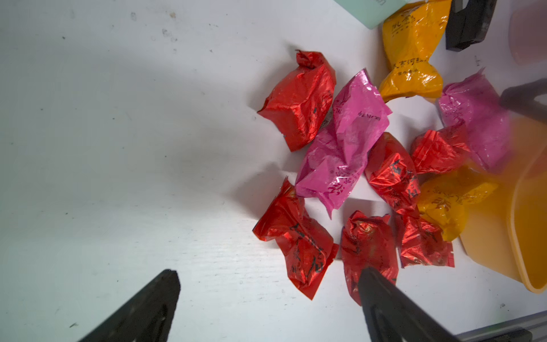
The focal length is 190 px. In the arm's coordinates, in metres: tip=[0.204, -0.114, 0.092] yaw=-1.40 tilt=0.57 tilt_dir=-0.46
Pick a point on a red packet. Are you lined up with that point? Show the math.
Red packet: at (295, 251)
Going straight down, the gripper lands at: (239, 226)
Offset right in the picture ≈ 0.042 m
Offset up in the picture ≈ -0.016 m
Picture right, in the arm's axes = (cos(yaw), sin(yaw)) = (cos(-1.40), sin(-1.40)) = (0.170, -0.985)
Picture up, in the arm's axes = (-sin(yaw), cos(yaw)) = (0.985, 0.170)
Move = offset right × picture right + offset up × picture up = 0.042 × (0.170, -0.985) + (-0.016) × (0.985, 0.170) = (-0.009, -0.044) m
Target = tip + move = (0.204, -0.114) + (-0.009, -0.044) = (0.195, -0.158) m
Length of the move = √((-0.009)² + (-0.044)²) = 0.045 m
Lined up (within 0.02 m)? 0.045 ≥ 0.02, so no
